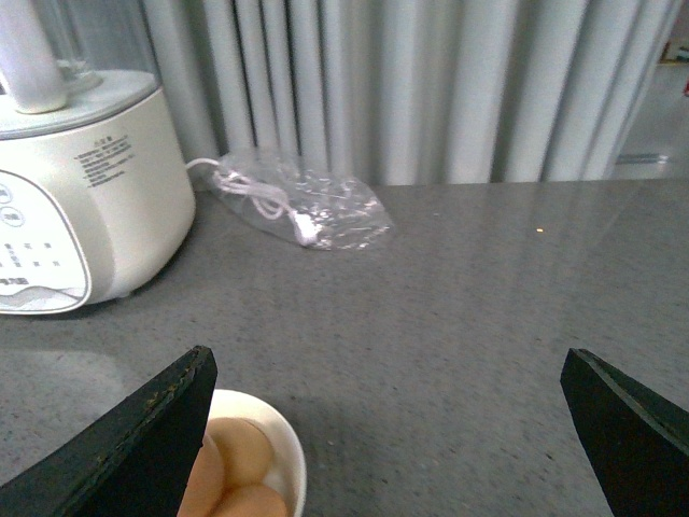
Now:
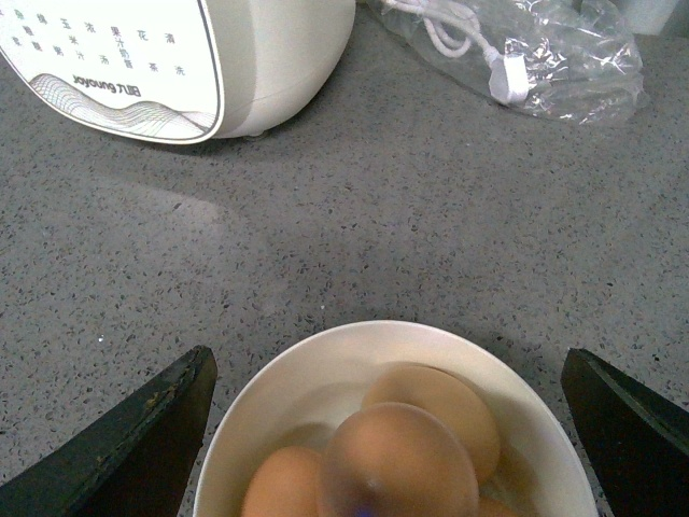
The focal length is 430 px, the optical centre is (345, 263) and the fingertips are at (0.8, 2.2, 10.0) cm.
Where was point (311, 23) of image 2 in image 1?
[153, 216]
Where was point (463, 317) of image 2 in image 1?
[269, 390]
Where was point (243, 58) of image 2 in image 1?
[102, 248]
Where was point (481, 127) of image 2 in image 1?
[290, 263]
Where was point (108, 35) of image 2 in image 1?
[3, 249]
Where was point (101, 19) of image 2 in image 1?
out of view
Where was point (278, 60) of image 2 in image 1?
[130, 244]
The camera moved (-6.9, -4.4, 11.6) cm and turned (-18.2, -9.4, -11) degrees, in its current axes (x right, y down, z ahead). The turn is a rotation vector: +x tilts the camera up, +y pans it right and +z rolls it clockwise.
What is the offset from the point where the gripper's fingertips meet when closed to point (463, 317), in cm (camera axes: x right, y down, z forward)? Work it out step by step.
In image 1: (269, 390)
Lens distortion: small
Corrected for the turn = (269, 390) rotated by (18.2, 9.4, 11) degrees = (333, 240)
Shift in x = 333 - 463 = -130 px
Pixels from centre = 333 - 345 = -12 px
Depth = (focal length * move right - pixels from centre * move ahead) / shift = (430 * (-6.9) - (-12) * 11.6) / (-130) = (-2967 - (-139.2)) / (-130) = -2827.8 / (-130) = 21.8 cm
Right of the camera = (x - centre x) * depth / focal length = (463 - 345) * 21.8 / 430 = 6.0 cm
Down from the camera = (y - centre y) * depth / focal length = (317 - 263) * 21.8 / 430 = 2.7 cm
From the fingertips = (right, down, depth) - fingertips = (6.0, 2.7, 21.8) - (0.8, 2.2, 10.0) = (5.2, 0.5, 11.8) cm
If I closed now, would that point be between the fingertips? no
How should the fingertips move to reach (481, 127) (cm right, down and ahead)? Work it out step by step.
In image 1: (290, 263)
Lens distortion: small
Corrected for the turn = (290, 263) rotated by (18.2, 9.4, 11) degrees = (375, 118)
Shift in x = 375 - 481 = -106 px
Pixels from centre = 375 - 345 = 30 px
Depth = (focal length * move right - pixels from centre * move ahead) / shift = (430 * (-6.9) - 30 * 11.6) / (-106) = (-2967 - 348) / (-106) = -3315 / (-106) = 31.3 cm
Right of the camera = (x - centre x) * depth / focal length = (481 - 345) * 31.3 / 430 = 9.9 cm
Down from the camera = (y - centre y) * depth / focal length = (127 - 263) * 31.3 / 430 = -9.9 cm
From the fingertips = (right, down, depth) - fingertips = (9.9, -9.9, 31.3) - (0.8, 2.2, 10.0) = (9.1, -12.1, 21.3) cm
If I closed now, would that point be between the fingertips? no
